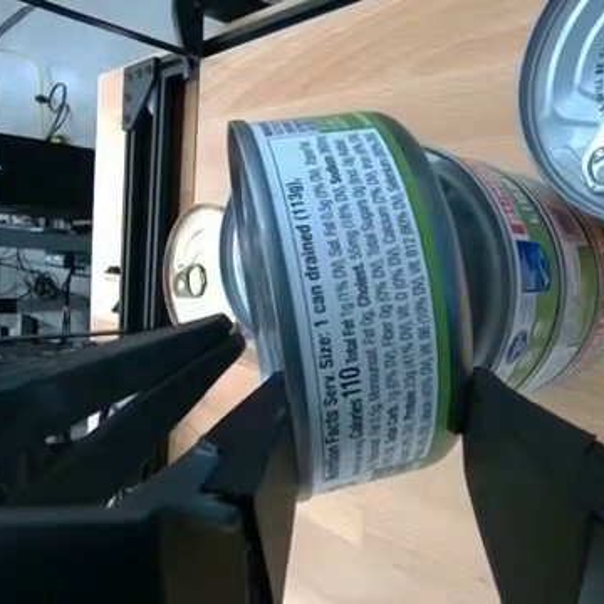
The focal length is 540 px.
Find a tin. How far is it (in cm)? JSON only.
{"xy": [344, 227], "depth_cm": 9.2}
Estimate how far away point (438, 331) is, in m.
0.092
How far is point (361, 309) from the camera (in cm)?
9.0
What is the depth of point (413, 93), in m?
0.259
